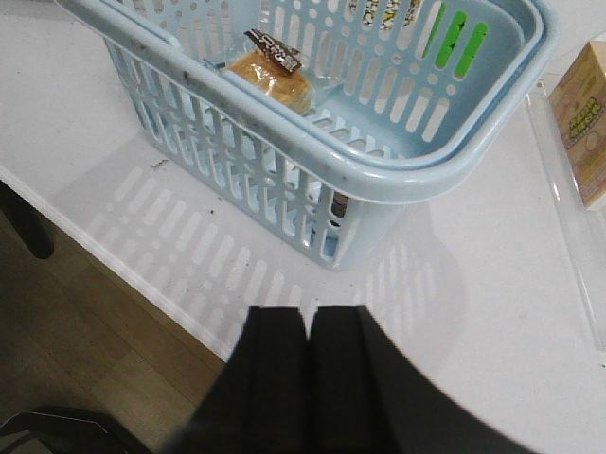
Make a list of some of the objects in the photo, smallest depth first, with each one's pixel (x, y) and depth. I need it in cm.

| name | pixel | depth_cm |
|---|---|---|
| packaged bread | [274, 66] | 44.9 |
| clear plastic container | [583, 231] | 45.5 |
| light blue plastic basket | [418, 106] | 45.8 |
| brown cardboard box | [579, 101] | 48.1 |

